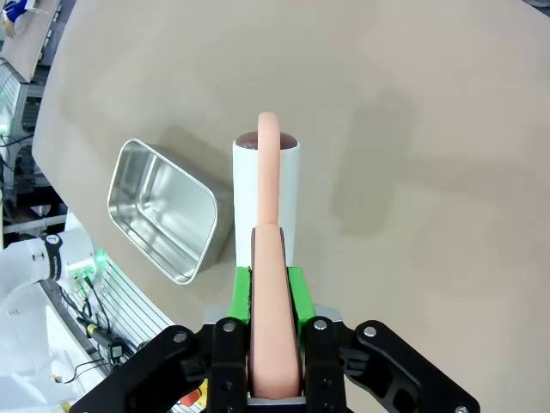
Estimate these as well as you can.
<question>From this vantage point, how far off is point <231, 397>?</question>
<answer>0.080 metres</answer>
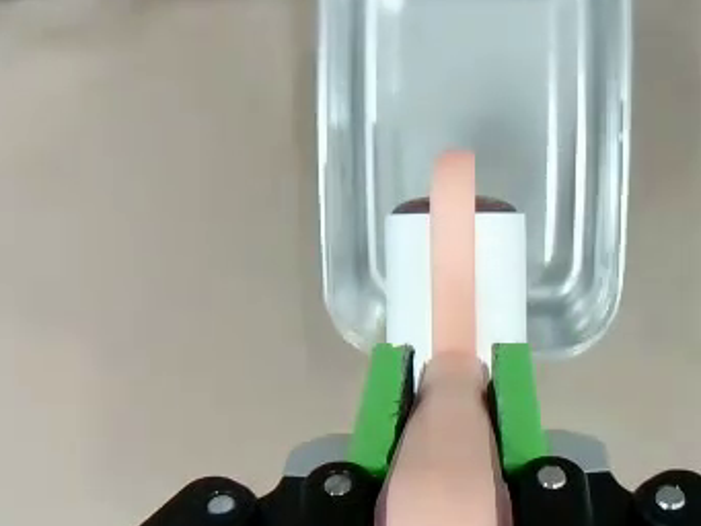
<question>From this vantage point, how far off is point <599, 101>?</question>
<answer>0.293 metres</answer>
